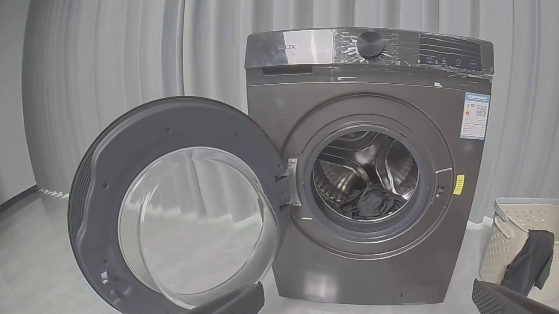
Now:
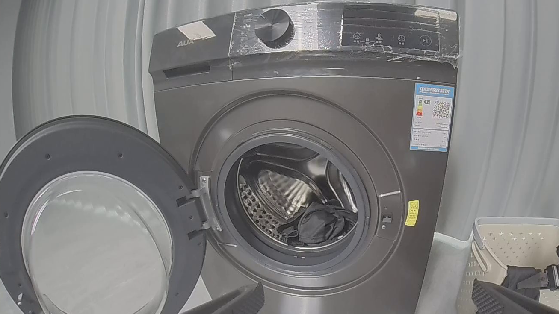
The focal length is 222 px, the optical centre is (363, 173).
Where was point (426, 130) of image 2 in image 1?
[471, 124]
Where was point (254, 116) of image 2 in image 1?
[346, 111]
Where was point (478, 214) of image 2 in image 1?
[492, 198]
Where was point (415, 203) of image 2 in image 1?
[462, 177]
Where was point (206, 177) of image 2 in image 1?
[294, 160]
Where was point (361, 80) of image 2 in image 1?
[430, 88]
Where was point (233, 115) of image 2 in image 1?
[328, 109]
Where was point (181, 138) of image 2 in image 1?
[276, 126]
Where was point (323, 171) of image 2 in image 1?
[369, 160]
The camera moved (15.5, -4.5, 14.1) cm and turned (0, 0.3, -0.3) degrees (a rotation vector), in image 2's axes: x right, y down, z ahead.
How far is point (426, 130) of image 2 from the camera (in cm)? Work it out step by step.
Match in image 1: (471, 124)
Lens distortion: too large to triangulate
Depth by eye ≈ 36.0 cm
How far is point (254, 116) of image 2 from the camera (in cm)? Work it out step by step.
Match in image 1: (346, 111)
Lens distortion: too large to triangulate
Depth by eye ≈ 36.8 cm
